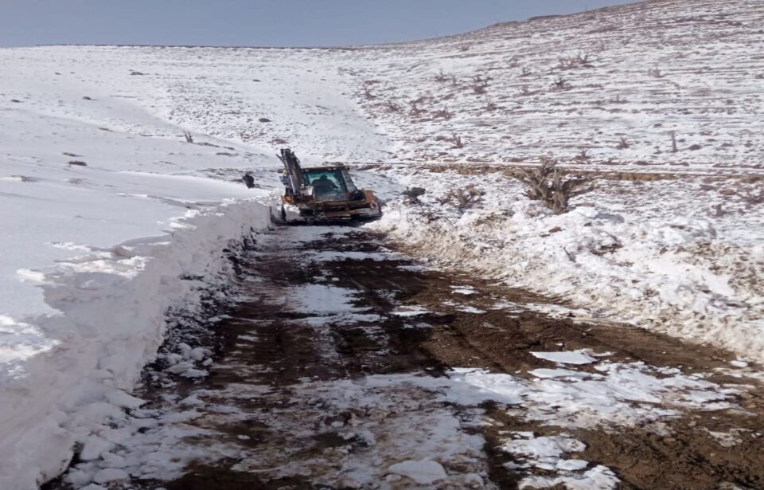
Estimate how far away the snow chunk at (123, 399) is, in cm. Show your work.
Opposite edges: (107, 393), (142, 405)
Actual size ≈ 25.8 cm
Apparent size = √((142 - 107)² + (405 - 393)²) = 37 px
Focal length ≈ 600 px
Distance from the camera = focal length · actual size / apparent size = 600 · 25.8 / 37 = 418.4 cm
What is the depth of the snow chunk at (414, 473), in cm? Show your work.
Opposite edges: (389, 471), (445, 471)
Actual size ≈ 32.4 cm
Apparent size = 445 - 389 = 56 px
Distance from the camera = focal length · actual size / apparent size = 600 · 32.4 / 56 = 347.1 cm
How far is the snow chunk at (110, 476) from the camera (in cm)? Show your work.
Opposite edges: (92, 479), (125, 471)
Actual size ≈ 18.8 cm
Apparent size = √((125 - 92)² + (479 - 471)²) = 34 px
Distance from the camera = focal length · actual size / apparent size = 600 · 18.8 / 34 = 331.8 cm
